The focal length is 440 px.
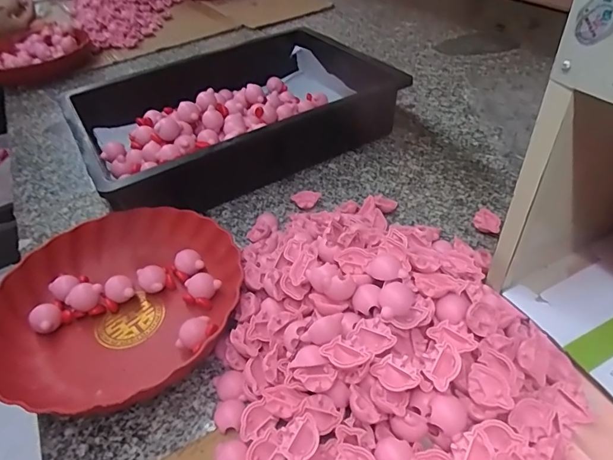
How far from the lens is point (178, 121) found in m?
0.580

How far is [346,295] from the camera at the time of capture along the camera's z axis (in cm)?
37.2

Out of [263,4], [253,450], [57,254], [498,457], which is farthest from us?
[263,4]

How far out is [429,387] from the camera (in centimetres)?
33.3

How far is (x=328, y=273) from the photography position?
0.375 metres

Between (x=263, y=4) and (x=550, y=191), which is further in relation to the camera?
(x=263, y=4)

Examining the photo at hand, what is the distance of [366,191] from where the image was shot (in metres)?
0.583

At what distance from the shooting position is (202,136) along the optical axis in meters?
0.584

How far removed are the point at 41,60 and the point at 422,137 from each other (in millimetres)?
747

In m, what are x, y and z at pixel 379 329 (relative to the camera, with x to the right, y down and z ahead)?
(0.059, 0.080, 0.354)

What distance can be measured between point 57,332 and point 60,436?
0.110m

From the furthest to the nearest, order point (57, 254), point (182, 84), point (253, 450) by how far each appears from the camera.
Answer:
point (182, 84)
point (57, 254)
point (253, 450)

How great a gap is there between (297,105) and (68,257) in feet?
1.297

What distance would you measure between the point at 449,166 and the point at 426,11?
579 mm

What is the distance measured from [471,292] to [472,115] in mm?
407

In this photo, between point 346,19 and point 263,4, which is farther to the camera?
point 263,4

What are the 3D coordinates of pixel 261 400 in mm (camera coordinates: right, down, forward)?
(-36, 137, 354)

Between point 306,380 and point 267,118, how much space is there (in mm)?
415

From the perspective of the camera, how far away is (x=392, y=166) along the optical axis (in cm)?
61.6

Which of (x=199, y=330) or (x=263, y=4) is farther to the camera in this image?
(x=263, y=4)

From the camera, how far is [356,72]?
2.244 ft

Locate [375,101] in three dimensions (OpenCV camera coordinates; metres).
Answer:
(0.097, -0.179, 0.614)

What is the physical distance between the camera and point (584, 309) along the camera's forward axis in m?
0.400
